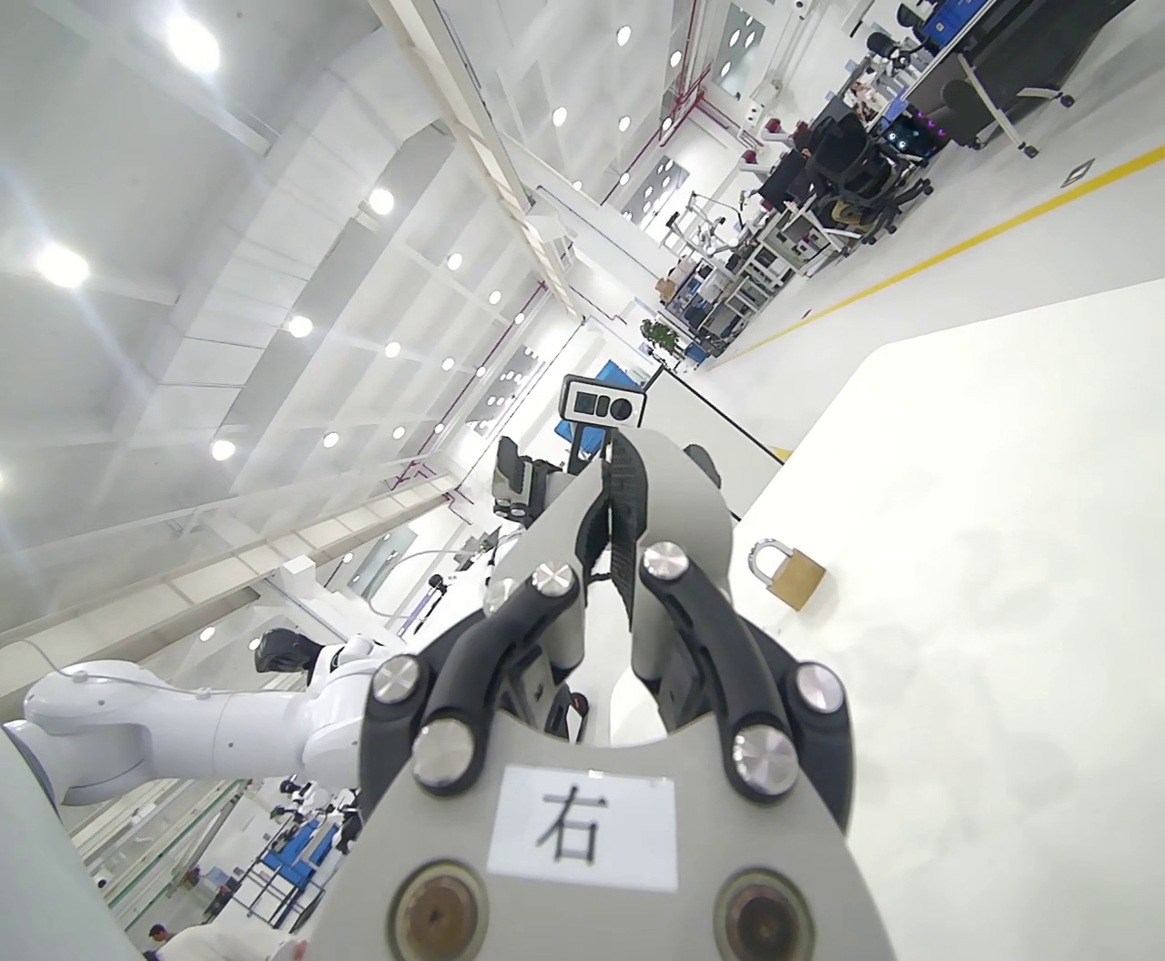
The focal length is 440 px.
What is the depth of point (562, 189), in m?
5.28
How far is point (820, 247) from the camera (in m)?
4.57
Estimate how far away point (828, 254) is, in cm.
458.5
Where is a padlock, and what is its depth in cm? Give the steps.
Pixel: (798, 575)
Edge pixels: (768, 589), (797, 550)
Size in pixels = sqrt((797 - 768)**2 + (589 - 550)**2) = 49 px
Real size ~ 4.2 cm
Distance from the camera = focal length * real size / size in pixels = 440 * 4.2 / 49 = 37.7 cm
